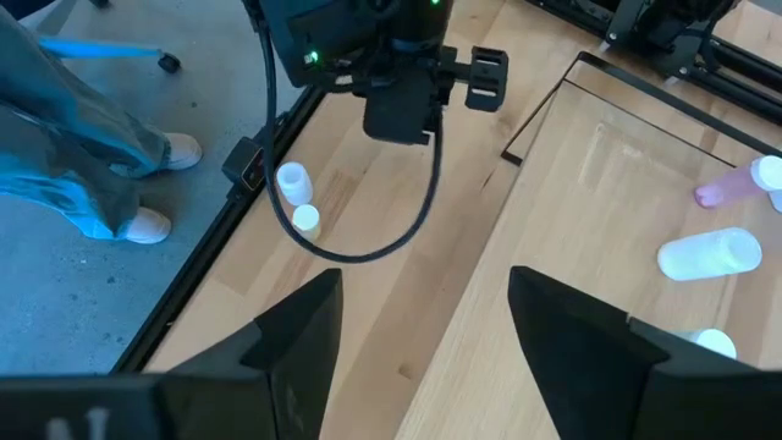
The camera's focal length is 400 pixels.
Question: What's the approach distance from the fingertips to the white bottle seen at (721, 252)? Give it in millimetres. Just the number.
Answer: 157

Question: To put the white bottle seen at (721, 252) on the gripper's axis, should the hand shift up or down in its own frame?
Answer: down

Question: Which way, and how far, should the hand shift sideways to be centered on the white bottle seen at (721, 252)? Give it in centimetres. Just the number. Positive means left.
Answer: -22.4

